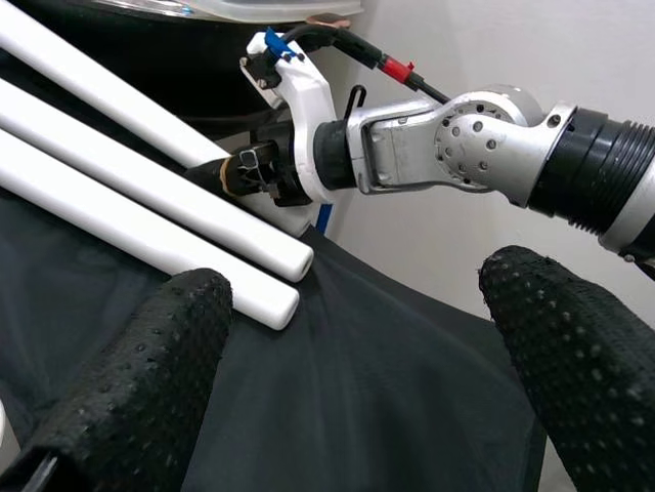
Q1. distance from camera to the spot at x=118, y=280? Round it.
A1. about 23 cm

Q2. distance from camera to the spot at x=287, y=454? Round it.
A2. about 18 cm

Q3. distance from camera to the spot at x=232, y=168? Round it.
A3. about 27 cm

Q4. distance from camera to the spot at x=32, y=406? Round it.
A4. about 17 cm

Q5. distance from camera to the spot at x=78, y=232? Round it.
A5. about 24 cm

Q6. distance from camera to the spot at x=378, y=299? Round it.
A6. about 28 cm

